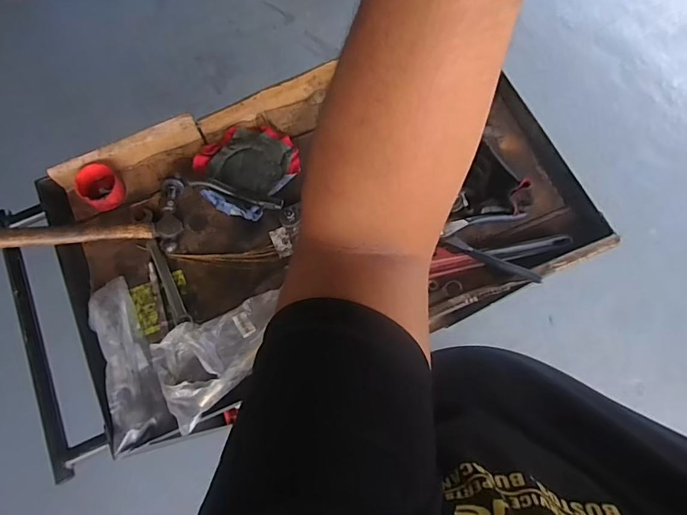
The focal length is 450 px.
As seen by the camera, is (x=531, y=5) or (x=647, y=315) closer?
(x=647, y=315)

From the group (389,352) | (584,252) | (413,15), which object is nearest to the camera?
(413,15)

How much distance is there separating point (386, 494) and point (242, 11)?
2.166 m

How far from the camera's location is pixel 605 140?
1788 mm

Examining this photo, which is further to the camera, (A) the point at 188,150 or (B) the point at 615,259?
(B) the point at 615,259

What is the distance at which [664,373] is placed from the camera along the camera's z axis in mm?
1618

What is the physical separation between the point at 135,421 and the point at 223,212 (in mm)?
344

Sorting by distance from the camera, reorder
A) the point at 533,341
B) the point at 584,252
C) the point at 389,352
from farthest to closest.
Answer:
the point at 533,341 > the point at 584,252 > the point at 389,352

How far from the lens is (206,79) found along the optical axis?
6.201 feet

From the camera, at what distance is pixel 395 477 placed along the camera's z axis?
0.629ft

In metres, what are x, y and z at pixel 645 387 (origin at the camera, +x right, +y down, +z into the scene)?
(1.011, 0.439, 1.609)

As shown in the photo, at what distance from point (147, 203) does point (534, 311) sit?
135.2 centimetres

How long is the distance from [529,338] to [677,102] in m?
1.143

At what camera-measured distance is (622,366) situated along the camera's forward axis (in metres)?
1.612

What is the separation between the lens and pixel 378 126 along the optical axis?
222 millimetres

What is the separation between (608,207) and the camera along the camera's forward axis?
5.758ft

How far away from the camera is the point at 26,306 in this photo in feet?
2.201

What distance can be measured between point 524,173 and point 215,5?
1793 millimetres

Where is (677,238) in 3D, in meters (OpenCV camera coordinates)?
(1.209, -0.069, 1.746)

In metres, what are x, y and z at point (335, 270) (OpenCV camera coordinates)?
(-0.005, 0.007, 0.243)

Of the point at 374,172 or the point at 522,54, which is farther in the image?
the point at 522,54

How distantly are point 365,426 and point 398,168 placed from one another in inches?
4.95

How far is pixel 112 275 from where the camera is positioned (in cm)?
68.9
